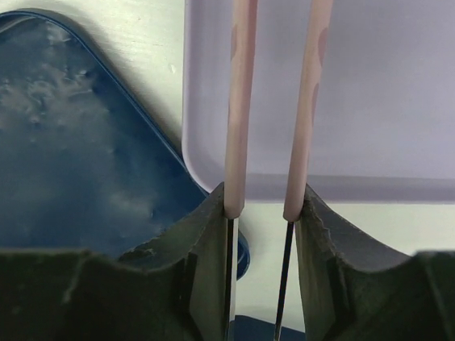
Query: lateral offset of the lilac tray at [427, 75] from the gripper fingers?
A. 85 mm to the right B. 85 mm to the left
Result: A
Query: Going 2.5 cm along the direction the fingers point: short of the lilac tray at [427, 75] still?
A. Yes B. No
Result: A
